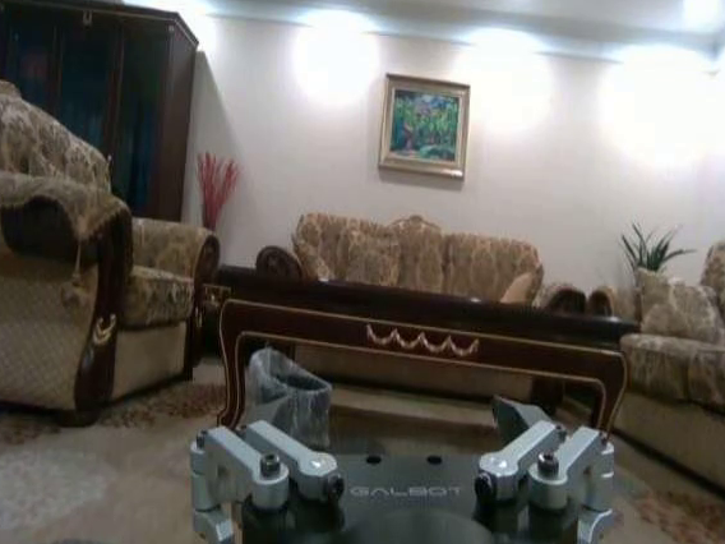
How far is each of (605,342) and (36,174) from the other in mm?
2487

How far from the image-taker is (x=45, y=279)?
1539 mm

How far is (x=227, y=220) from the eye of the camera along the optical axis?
379.1 cm

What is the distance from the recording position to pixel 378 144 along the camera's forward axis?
3.76 metres

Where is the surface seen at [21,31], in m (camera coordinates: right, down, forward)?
(-2.879, -1.522, 3.544)

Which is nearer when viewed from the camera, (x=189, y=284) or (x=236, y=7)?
(x=189, y=284)

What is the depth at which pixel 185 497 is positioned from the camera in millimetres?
1160

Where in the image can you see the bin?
(289, 400)

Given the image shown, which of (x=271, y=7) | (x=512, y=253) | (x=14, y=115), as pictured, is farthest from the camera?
(x=271, y=7)

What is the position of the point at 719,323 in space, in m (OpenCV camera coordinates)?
(1.896, 0.206, 2.129)

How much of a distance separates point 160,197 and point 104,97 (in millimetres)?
788

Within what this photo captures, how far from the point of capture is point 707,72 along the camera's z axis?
3556mm

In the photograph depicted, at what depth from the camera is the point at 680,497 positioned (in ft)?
5.10

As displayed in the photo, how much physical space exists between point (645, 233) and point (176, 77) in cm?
420.9

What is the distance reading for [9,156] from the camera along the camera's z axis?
1.79m

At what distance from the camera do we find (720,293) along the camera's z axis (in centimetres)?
229.2

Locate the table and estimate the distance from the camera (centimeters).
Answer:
(420, 324), 165.3 centimeters

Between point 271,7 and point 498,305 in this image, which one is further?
point 271,7

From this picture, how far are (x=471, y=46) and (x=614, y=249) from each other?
1.86 metres
